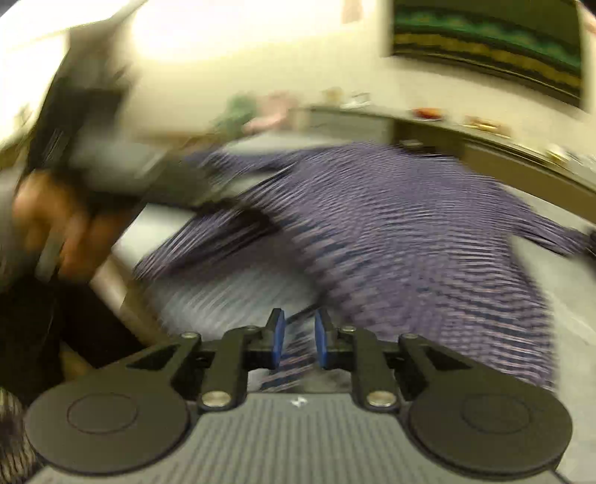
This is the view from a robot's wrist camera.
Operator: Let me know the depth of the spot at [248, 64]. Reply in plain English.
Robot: Looks like 2.02 m.
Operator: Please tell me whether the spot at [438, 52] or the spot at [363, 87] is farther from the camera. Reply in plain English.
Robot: That would be the spot at [363, 87].
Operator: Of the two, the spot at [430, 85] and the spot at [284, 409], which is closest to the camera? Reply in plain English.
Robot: The closer one is the spot at [284, 409].
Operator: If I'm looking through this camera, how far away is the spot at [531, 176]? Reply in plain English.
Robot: Depth: 1.22 m.
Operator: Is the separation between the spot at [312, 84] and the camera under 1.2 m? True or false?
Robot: False
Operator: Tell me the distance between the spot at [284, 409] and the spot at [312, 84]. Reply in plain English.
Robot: ~2.31 m
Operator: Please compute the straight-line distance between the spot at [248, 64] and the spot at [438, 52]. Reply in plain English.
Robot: Looks like 1.58 m.
